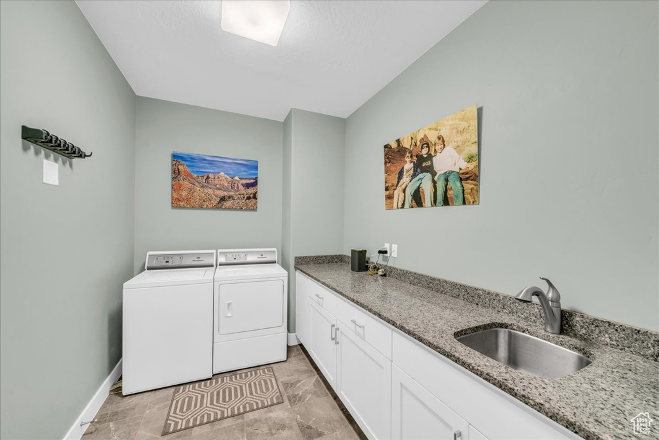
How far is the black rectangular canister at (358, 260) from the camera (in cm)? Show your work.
Endpoints: (358, 248), (358, 272)
Actual size ≈ 22.3 cm
Size in the image = 272 − 248 = 24 px
Focal length ≈ 250 px
Distance from the camera = focal length × actual size ÷ size in the image = 250 × 22.3 ÷ 24 = 232.3 cm
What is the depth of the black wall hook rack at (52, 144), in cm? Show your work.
Endpoints: (21, 127), (90, 156)
Actual size ≈ 36.4 cm
Size in the image = √((90 − 21)² + (156 − 127)²) = 75 px
Distance from the camera = focal length × actual size ÷ size in the image = 250 × 36.4 ÷ 75 = 121.3 cm
